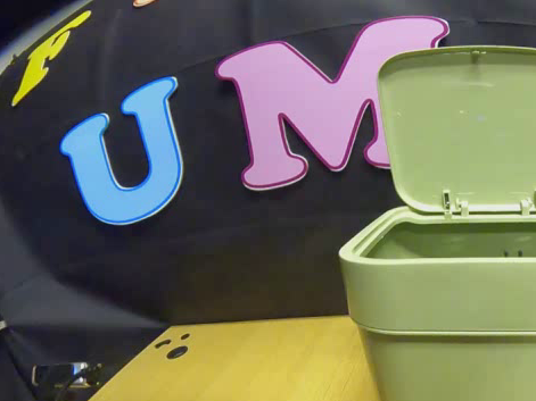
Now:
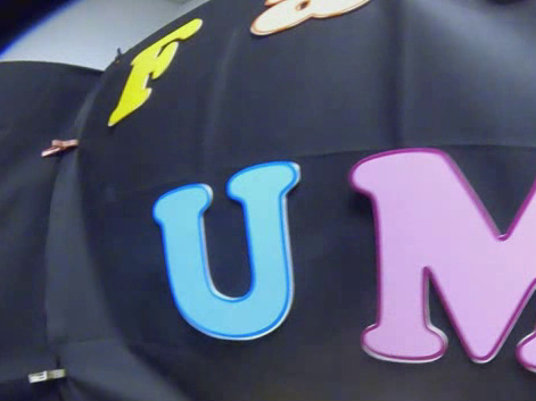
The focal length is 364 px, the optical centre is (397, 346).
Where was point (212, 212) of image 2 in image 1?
[110, 131]
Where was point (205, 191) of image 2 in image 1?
[103, 117]
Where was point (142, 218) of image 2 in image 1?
[52, 157]
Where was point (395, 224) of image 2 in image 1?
[252, 92]
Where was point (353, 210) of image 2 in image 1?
[221, 93]
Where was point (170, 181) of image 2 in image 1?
[72, 122]
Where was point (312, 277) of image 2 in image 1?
[196, 151]
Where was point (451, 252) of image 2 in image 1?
[297, 100]
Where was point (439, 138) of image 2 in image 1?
[280, 33]
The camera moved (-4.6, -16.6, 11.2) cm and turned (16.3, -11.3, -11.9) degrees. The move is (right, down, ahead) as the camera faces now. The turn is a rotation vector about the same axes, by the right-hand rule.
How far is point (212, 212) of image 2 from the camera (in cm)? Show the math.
Same point in image 1: (110, 131)
Lens distortion: too large to triangulate
Depth ≈ 46.9 cm
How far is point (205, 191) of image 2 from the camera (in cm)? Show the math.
Same point in image 1: (103, 117)
Lens distortion: too large to triangulate
Depth ≈ 45.0 cm
